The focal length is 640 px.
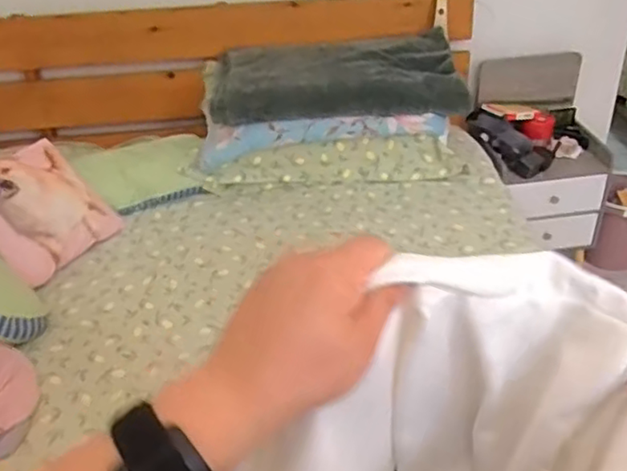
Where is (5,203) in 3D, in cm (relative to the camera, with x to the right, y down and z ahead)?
(-65.3, -6.7, 137.5)

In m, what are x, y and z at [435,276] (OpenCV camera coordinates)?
(0.066, 0.022, 0.342)

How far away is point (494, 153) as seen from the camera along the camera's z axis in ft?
6.24

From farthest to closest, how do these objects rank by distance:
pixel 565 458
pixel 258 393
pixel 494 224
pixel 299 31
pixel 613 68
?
pixel 613 68
pixel 299 31
pixel 494 224
pixel 565 458
pixel 258 393

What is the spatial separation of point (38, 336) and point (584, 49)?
1.95 metres

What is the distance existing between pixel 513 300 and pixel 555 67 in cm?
184.1

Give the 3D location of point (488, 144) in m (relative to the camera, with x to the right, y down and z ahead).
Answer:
(0.543, -0.283, 1.957)

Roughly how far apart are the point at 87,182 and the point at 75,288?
0.32 metres

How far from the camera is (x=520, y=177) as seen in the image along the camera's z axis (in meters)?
1.87

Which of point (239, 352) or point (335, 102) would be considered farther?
point (335, 102)

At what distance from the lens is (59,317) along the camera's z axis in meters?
1.29

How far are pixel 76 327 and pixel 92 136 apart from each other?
83.7cm

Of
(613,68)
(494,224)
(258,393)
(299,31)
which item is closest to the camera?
(258,393)

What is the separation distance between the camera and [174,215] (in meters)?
1.63

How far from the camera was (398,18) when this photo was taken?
1812 millimetres

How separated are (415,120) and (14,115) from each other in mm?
1186

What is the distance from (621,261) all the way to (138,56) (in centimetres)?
165.3

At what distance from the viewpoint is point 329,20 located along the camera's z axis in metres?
1.85

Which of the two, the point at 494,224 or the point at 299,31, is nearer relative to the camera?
the point at 494,224

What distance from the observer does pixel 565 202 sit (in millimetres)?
1937

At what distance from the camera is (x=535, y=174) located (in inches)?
74.97

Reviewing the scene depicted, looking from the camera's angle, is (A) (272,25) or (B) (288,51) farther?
(A) (272,25)

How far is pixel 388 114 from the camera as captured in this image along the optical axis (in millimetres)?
1586
